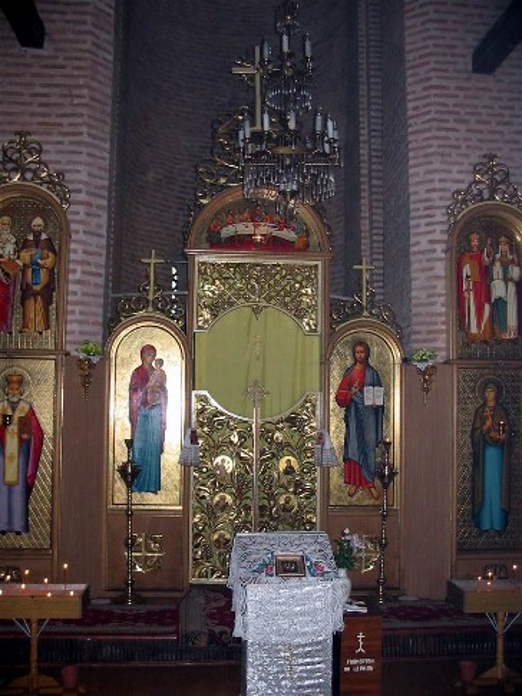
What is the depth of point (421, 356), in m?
8.039
